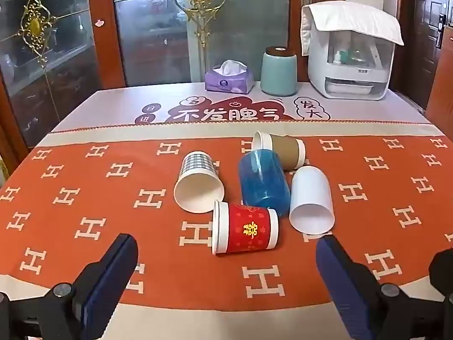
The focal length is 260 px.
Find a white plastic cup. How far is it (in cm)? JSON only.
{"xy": [310, 215], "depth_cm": 34.0}
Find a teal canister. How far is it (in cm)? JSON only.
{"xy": [280, 64], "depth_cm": 70.4}
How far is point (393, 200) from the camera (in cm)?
39.8
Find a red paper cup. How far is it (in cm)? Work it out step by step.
Position in the image: (242, 228)
Edge pixels: (245, 251), (246, 206)
Size in pixels = sqrt((246 - 245)^2 + (251 - 206)^2) = 45 px
Physical size: about 5.7 cm
Depth = focal length * physical size / size in pixels = 260 * 5.7 / 45 = 32.9 cm
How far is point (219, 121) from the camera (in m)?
0.64
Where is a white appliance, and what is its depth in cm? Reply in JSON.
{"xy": [348, 41], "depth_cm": 66.0}
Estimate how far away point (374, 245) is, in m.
0.33
